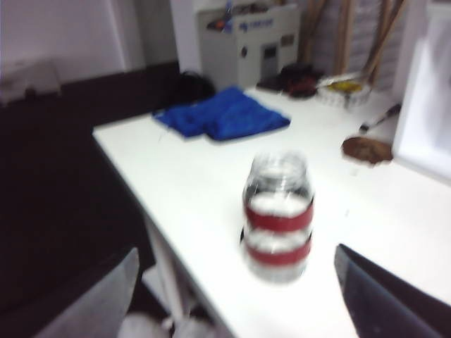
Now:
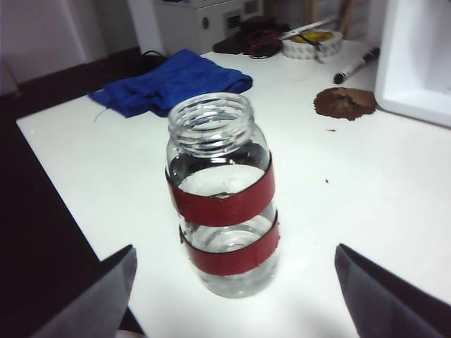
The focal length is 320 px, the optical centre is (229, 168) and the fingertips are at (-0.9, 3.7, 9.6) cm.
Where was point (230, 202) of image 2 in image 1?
[283, 221]
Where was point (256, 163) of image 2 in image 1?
[303, 198]
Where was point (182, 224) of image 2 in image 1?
[245, 230]
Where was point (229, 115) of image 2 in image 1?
[291, 166]
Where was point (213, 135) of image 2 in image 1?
[279, 177]
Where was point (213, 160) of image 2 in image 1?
[276, 192]
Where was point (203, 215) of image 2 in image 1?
[264, 226]
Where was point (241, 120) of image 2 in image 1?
[298, 170]
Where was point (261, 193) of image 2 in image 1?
[304, 219]
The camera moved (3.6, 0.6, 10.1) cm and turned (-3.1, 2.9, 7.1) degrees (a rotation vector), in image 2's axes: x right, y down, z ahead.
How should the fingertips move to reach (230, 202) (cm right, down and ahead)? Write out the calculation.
Match in image 1: (283, 221)
Lens distortion: small
Corrected for the turn = (283, 221) rotated by (3.1, -2.9, -7.1) degrees = (271, 197)
Shift in x = 271 - 230 = 41 px
Pixels from centre = 271 - 229 = 42 px
Depth = (focal length · move right - pixels from centre · move ahead) / shift = (320 · 3.6 - 42 · 10.1) / 41 = (1152 - 424.2) / 41 = 727.8 / 41 = 17.8 cm
Right of the camera = (x - centre x) · depth / focal length = (230 - 229) · 17.8 / 320 = 0.1 cm
Down from the camera = (y - centre y) · depth / focal length = (202 - 168) · 17.8 / 320 = 1.9 cm
From the fingertips = (right, down, depth) - fingertips = (0.1, 1.9, 17.8) - (-0.9, 3.7, 9.6) = (1.0, -1.8, 8.2) cm
Is that point where the fingertips would close? no
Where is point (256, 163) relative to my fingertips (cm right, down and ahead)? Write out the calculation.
Match in image 1: (303, 198)
Lens distortion: small
Corrected for the turn = (303, 198) rotated by (3.1, -2.9, -7.1) degrees = (288, 172)
Shift in x = 288 - 256 = 32 px
Pixels from centre = 288 - 229 = 59 px
Depth = (focal length · move right - pixels from centre · move ahead) / shift = (320 · 3.6 - 59 · 10.1) / 32 = (1152 - 595.9) / 32 = 556.1 / 32 = 17.4 cm
Right of the camera = (x - centre x) · depth / focal length = (256 - 229) · 17.4 / 320 = 1.5 cm
Down from the camera = (y - centre y) · depth / focal length = (163 - 168) · 17.4 / 320 = -0.3 cm
From the fingertips = (right, down, depth) - fingertips = (1.5, -0.3, 17.4) - (-0.9, 3.7, 9.6) = (2.4, -4.0, 7.8) cm
Is that point where the fingertips would close? no
